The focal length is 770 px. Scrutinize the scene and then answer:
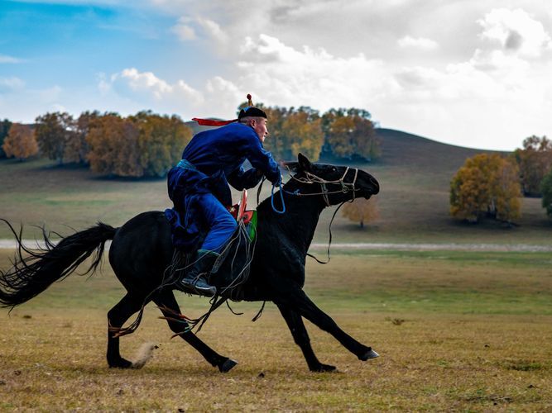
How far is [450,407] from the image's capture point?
6793 millimetres

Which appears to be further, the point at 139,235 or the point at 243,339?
the point at 243,339

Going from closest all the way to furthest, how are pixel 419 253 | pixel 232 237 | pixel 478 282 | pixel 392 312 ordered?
pixel 232 237
pixel 392 312
pixel 478 282
pixel 419 253

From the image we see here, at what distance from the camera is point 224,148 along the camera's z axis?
9382 mm

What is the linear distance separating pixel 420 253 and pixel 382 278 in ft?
84.1

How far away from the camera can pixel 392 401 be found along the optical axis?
277 inches

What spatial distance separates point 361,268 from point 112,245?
39.6m

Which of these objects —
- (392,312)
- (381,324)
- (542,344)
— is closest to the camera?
(542,344)

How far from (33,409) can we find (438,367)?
513cm

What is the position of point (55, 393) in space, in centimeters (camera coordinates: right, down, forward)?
(-208, 177, 727)

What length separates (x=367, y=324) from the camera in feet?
64.0

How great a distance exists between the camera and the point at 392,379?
845cm

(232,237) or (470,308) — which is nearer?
(232,237)

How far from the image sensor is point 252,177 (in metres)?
9.86

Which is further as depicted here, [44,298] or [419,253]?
[419,253]

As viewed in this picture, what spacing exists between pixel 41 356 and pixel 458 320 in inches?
570

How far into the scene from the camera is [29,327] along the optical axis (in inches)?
639

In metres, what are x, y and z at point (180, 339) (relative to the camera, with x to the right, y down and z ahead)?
(-1.78, 2.47, 14.30)

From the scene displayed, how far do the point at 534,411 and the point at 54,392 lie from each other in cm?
440

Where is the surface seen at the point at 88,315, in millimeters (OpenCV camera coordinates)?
(-5866, 3413, 24186)

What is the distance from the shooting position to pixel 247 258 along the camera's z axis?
915cm

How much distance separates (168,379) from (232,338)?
6406 mm

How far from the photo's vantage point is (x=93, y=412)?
638 centimetres
